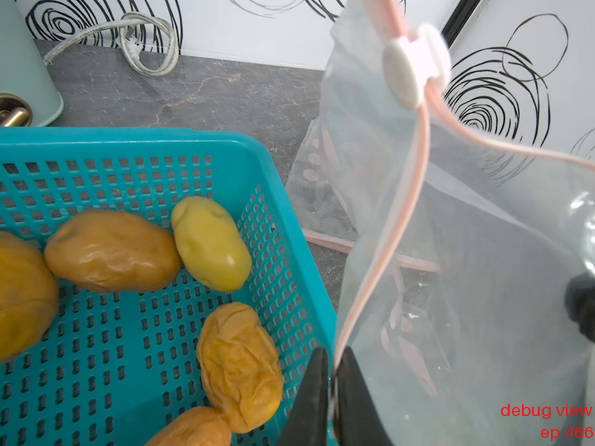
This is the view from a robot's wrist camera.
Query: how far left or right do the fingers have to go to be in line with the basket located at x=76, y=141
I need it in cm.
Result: For the basket located at x=76, y=141: 18.4 cm to the left.
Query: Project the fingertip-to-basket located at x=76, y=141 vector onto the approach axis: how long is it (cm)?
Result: Roughly 13.1 cm.
